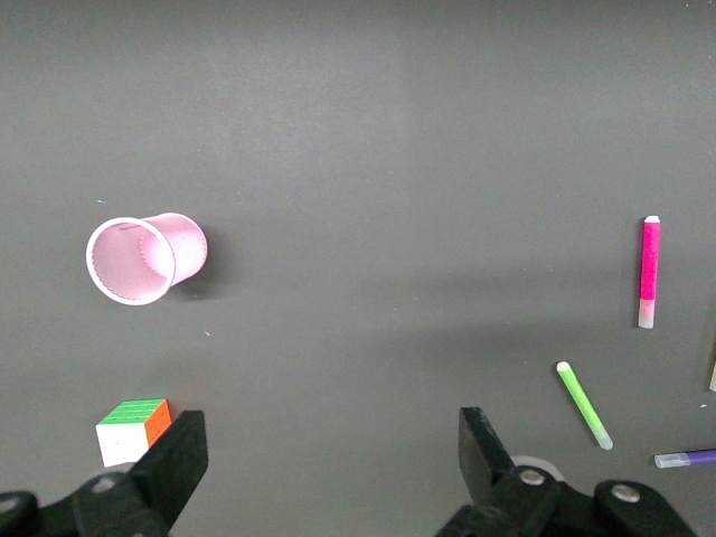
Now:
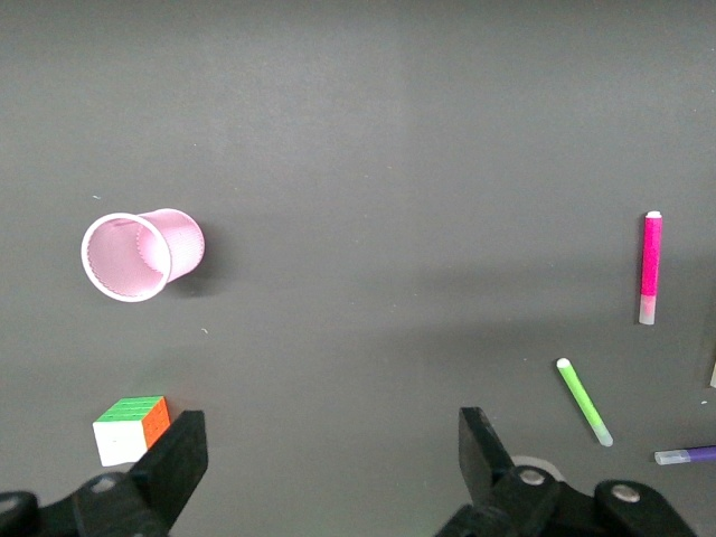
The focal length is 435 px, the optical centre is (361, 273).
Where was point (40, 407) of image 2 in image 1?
[44, 410]
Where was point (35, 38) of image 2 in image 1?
[41, 45]
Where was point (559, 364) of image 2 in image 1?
[559, 367]
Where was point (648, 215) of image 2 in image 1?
[646, 219]
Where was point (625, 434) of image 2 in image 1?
[625, 437]
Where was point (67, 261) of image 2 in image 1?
[72, 264]
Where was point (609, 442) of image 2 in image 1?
[609, 445]
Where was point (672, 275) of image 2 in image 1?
[671, 279]
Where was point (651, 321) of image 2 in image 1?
[650, 325]
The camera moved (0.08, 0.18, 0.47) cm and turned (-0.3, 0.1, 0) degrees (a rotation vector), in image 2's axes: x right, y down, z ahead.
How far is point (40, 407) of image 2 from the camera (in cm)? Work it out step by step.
Same point in image 1: (44, 410)
Lens distortion: small
Without the rotation = (44, 410) rotated by (0.3, -0.1, 0) degrees = (43, 408)
Shift in x = 43 − 40 = 3 px, too small to triangulate
Depth by eye ≈ 57.7 cm
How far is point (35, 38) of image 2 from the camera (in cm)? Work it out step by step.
Same point in image 1: (41, 45)
Lens distortion: small
Without the rotation = (41, 45) rotated by (0.3, -0.1, 0) degrees = (39, 42)
Shift in x = 39 − 35 = 4 px, too small to triangulate
Depth by eye ≈ 47.9 cm
